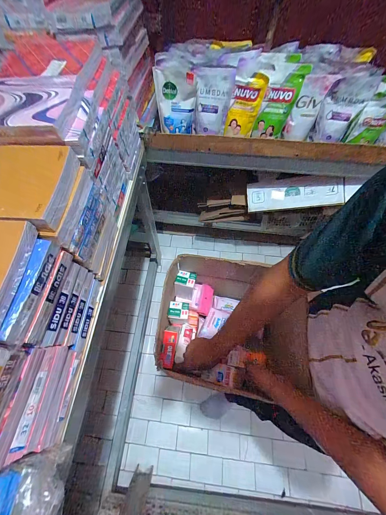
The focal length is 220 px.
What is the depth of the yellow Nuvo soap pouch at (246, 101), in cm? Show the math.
Endpoints: (255, 72), (236, 137)
Real size ≈ 21.2 cm
Size in the image = √((255 − 236)² + (137 − 72)²) = 68 px
Distance = focal length × real size ÷ size in the image = 220 × 21.2 ÷ 68 = 68.6 cm
